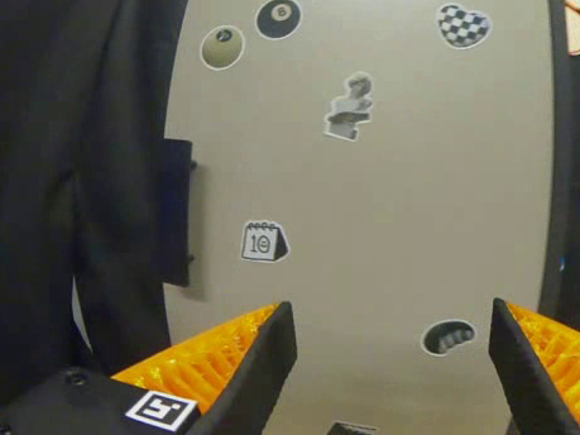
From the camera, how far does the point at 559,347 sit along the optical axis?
0.320 ft

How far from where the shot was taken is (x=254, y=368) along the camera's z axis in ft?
0.37

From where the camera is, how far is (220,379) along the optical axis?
4.13 inches

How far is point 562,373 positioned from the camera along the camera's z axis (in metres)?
0.08

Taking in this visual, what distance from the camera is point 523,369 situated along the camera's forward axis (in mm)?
98

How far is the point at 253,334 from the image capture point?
0.440ft

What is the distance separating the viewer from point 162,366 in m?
0.11

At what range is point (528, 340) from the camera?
0.10 metres
